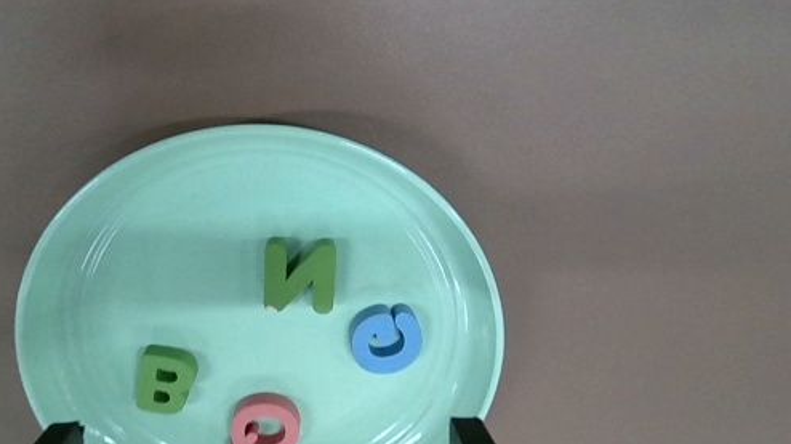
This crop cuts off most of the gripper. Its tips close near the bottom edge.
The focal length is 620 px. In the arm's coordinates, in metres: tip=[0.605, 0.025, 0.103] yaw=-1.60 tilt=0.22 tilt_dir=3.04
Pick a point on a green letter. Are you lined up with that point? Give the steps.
Green letter: at (313, 266)
Going straight down, the gripper lands at: (282, 270)
Gap right in the image: about 0.013 m
Gap up in the image: about 0.001 m
Image right, in the arm's axes = (cos(yaw), sin(yaw)) = (cos(-1.60), sin(-1.60)) = (-0.029, -1.000)
Image up, in the arm's axes = (-sin(yaw), cos(yaw)) = (1.000, -0.029)
Move = gap right * image right + gap up * image up = 0.013 * (-0.029, -1.000) + 0.001 * (1.000, -0.029) = (0.001, -0.013) m
Goal = tip + move = (0.605, 0.025) + (0.001, -0.013) = (0.606, 0.012) m
Length of the move = sqrt(0.001^2 + (-0.013)^2) = 0.013 m
Lined up (within 0.02 m)? 0.013 < 0.02, so yes
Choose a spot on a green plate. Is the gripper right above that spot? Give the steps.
Green plate: at (149, 258)
Going straight down, the gripper lands at: (282, 270)
Gap right in the image: about -0.056 m
Gap up in the image: about 0.003 m
Image right, in the arm's axes = (cos(yaw), sin(yaw)) = (cos(-1.60), sin(-1.60)) = (-0.029, -1.000)
Image up, in the arm's axes = (-sin(yaw), cos(yaw)) = (1.000, -0.029)
Move = gap right * image right + gap up * image up = -0.056 * (-0.029, -1.000) + 0.003 * (1.000, -0.029) = (0.005, 0.056) m
Goal = tip + move = (0.605, 0.025) + (0.005, 0.056) = (0.610, 0.081) m
Length of the move = sqrt(0.005^2 + 0.056^2) = 0.056 m
Lined up (within 0.02 m)? 0.056 >= 0.02, so no
